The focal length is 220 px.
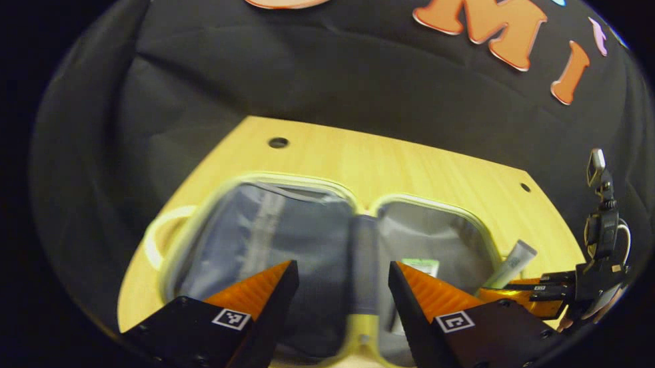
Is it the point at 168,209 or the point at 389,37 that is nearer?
the point at 168,209

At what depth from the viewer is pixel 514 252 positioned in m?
0.16

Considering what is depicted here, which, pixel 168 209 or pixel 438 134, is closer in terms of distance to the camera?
pixel 168 209

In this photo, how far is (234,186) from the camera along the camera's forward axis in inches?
11.71

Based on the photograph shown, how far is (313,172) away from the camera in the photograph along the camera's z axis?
46.5 cm

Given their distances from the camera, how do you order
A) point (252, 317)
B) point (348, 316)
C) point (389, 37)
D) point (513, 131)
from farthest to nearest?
point (513, 131) > point (389, 37) > point (348, 316) > point (252, 317)

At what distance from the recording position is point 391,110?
56.2cm

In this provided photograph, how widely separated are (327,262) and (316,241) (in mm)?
35

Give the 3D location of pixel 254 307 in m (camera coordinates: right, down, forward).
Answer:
(-0.037, 0.068, 0.083)

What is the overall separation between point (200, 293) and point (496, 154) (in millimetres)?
956

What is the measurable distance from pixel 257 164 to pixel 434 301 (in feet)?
1.43

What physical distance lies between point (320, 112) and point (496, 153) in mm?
687

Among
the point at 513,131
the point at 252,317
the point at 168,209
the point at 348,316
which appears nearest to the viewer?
the point at 252,317

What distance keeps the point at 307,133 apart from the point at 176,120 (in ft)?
1.52

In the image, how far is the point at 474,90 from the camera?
17.62 inches

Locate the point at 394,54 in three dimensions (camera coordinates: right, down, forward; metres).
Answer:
(0.156, -0.361, 0.412)

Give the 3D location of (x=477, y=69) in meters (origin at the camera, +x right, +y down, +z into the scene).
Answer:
(0.398, -0.350, 0.388)

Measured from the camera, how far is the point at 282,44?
0.42m

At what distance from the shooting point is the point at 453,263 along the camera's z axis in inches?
12.07

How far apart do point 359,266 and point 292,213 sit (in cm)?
12.9

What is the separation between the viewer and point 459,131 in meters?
0.58

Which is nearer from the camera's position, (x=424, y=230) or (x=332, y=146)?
(x=424, y=230)

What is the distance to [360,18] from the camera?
0.34m
